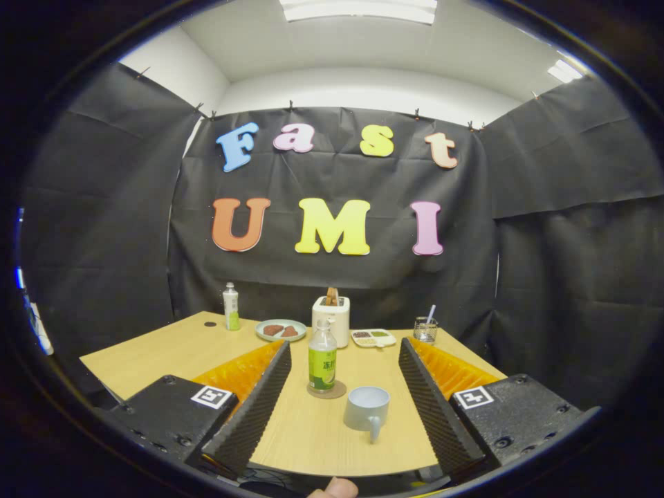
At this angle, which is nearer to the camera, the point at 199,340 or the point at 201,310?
the point at 199,340

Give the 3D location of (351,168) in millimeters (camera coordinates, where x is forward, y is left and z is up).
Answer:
(1083, -94, 479)

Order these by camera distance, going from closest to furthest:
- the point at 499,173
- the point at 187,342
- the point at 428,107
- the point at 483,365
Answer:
the point at 483,365 < the point at 187,342 < the point at 499,173 < the point at 428,107

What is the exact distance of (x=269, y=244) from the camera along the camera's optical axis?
1.024m

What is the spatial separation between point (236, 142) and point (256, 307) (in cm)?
106.9

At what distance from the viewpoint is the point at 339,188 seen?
1.074 m

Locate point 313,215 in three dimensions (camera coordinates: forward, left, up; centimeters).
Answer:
(105.2, 8.8, 18.3)

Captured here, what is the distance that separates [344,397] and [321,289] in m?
0.622

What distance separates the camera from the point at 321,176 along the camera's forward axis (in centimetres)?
108.1

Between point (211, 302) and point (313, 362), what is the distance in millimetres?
810

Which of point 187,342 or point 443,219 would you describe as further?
point 443,219

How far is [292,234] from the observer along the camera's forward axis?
1035 mm

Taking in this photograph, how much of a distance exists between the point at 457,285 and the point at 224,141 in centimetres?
161.7

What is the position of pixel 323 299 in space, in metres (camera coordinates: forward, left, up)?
(0.848, 0.035, -0.223)

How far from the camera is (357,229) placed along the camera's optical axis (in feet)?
3.397

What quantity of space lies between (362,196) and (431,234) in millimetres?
405

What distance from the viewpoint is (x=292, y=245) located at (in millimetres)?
1025

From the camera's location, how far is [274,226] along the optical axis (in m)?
1.040

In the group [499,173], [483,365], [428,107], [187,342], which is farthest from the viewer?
[428,107]

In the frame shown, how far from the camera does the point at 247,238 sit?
102.6cm

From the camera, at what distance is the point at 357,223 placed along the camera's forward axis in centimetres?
104.2

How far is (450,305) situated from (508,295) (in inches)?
12.92

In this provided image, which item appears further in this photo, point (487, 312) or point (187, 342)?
point (487, 312)
